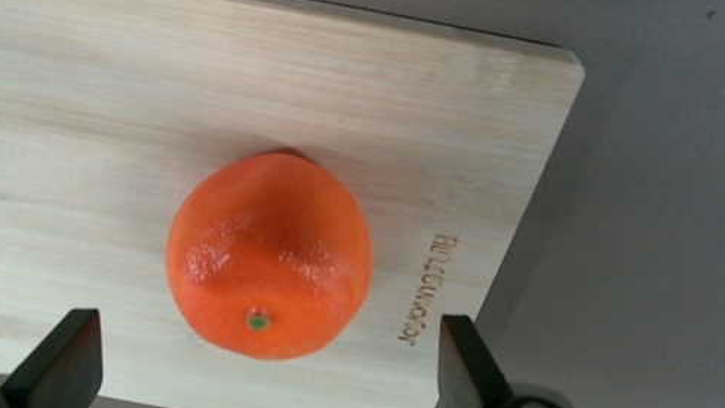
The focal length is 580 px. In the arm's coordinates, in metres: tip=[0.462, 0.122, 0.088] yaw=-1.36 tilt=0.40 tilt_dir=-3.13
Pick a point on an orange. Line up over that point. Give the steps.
Orange: at (269, 255)
Spot straight below the gripper: (281, 281)
Error right in the picture ~ -0.004 m
Error up in the picture ~ 0.009 m
Picture right, in the arm's axes = (cos(yaw), sin(yaw)) = (cos(-1.36), sin(-1.36)) = (0.209, -0.978)
Picture up, in the arm's axes = (-sin(yaw), cos(yaw)) = (0.978, 0.209)
Move = error right * picture right + error up * picture up = -0.004 * (0.209, -0.978) + 0.009 * (0.978, 0.209) = (0.008, 0.006) m
Goal = tip + move = (0.462, 0.122) + (0.008, 0.006) = (0.470, 0.128) m
Distance to move = sqrt(0.008**2 + 0.006**2) = 0.010 m
Lined up already (within 0.02 m)? 0.010 < 0.02, so yes
